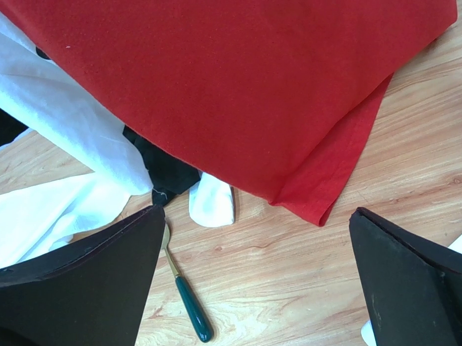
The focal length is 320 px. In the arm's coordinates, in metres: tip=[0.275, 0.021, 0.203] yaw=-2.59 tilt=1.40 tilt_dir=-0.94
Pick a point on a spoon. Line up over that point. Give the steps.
Spoon: pixel (202, 326)
Where the gripper would land: (353, 283)
Offset right in the picture ≈ -0.164 m
Offset up in the picture ≈ -0.032 m
Picture right, in the arm's axes = (cos(yaw), sin(yaw)) = (cos(-2.59), sin(-2.59)) = (-0.852, -0.524)
Picture up, in the arm's axes = (-sin(yaw), cos(yaw)) = (0.524, -0.852)
Move = offset right × picture right + offset up × picture up = -0.164 × (-0.852, -0.524) + (-0.032) × (0.524, -0.852) = (0.123, 0.113) m
Target = tip + move = (0.275, 0.021) + (0.123, 0.113) = (0.398, 0.134) m
Length of the move = √(0.123² + 0.113²) = 0.167 m
Lined up already (within 0.02 m)? 0.167 ≥ 0.02, so no
